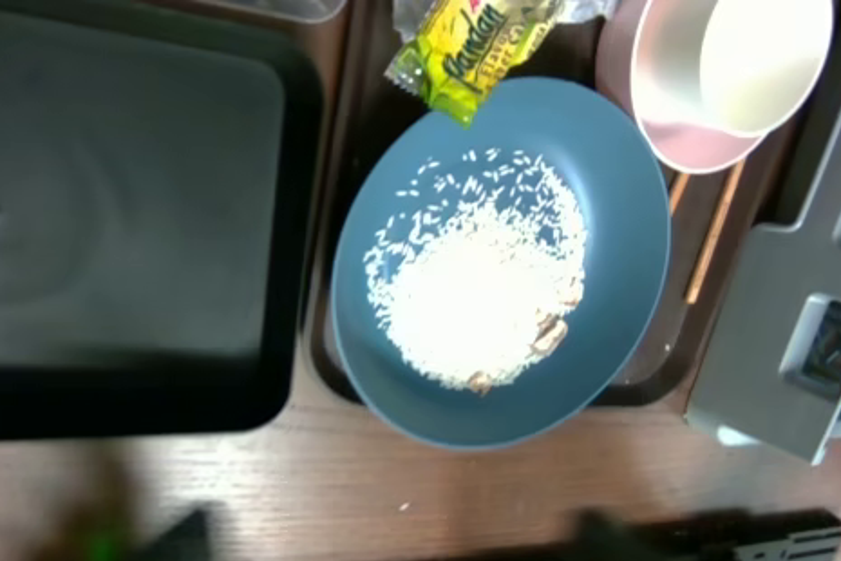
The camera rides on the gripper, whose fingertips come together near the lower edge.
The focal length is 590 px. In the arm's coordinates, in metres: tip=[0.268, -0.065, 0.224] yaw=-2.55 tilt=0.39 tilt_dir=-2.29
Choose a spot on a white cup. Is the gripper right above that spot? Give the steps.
White cup: at (738, 51)
Where the gripper would land: (224, 244)
Error right in the image ≈ 0.224 m
Error up in the image ≈ 0.091 m
Image right, in the arm's axes = (cos(yaw), sin(yaw)) = (cos(-2.55), sin(-2.55)) = (-0.830, -0.558)
Image up, in the arm's axes = (-sin(yaw), cos(yaw)) = (0.558, -0.830)
Move = error right × image right + error up × image up = 0.224 × (-0.830, -0.558) + 0.091 × (0.558, -0.830) = (-0.135, -0.201) m
Target = tip + move = (0.268, -0.065) + (-0.135, -0.201) = (0.133, -0.266) m
Distance to move = √((-0.135)² + (-0.201)²) = 0.242 m
Lined up (within 0.02 m)? 0.242 ≥ 0.02, so no
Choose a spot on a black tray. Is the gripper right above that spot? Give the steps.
Black tray: at (67, 143)
Where the gripper would land: (224, 244)
Error right in the image ≈ -0.063 m
Error up in the image ≈ 0.050 m
Image right, in the arm's axes = (cos(yaw), sin(yaw)) = (cos(-2.55), sin(-2.55)) = (-0.830, -0.558)
Image up, in the arm's axes = (-sin(yaw), cos(yaw)) = (0.558, -0.830)
Move = error right × image right + error up × image up = -0.063 × (-0.830, -0.558) + 0.050 × (0.558, -0.830) = (0.080, -0.006) m
Target = tip + move = (0.268, -0.065) + (0.080, -0.006) = (0.348, -0.071) m
Distance to move = √(0.080² + (-0.006)²) = 0.080 m
Lined up (within 0.02 m)? 0.080 ≥ 0.02, so no
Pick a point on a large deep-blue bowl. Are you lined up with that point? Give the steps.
Large deep-blue bowl: at (545, 116)
Where the gripper would land: (224, 244)
Error right in the image ≈ 0.162 m
Error up in the image ≈ 0.061 m
Image right, in the arm's axes = (cos(yaw), sin(yaw)) = (cos(-2.55), sin(-2.55)) = (-0.830, -0.558)
Image up, in the arm's axes = (-sin(yaw), cos(yaw)) = (0.558, -0.830)
Move = error right × image right + error up × image up = 0.162 × (-0.830, -0.558) + 0.061 × (0.558, -0.830) = (-0.100, -0.141) m
Target = tip + move = (0.268, -0.065) + (-0.100, -0.141) = (0.168, -0.206) m
Distance to move = √((-0.100)² + (-0.141)²) = 0.173 m
Lined up (within 0.02 m)? 0.173 ≥ 0.02, so no
